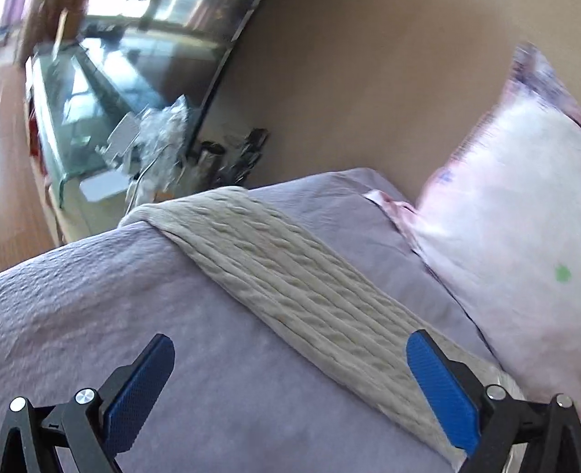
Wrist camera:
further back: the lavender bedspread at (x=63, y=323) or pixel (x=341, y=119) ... pixel (x=341, y=119)
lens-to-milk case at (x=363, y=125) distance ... not in frame
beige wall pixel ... (x=361, y=70)
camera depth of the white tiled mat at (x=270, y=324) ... white tiled mat not visible
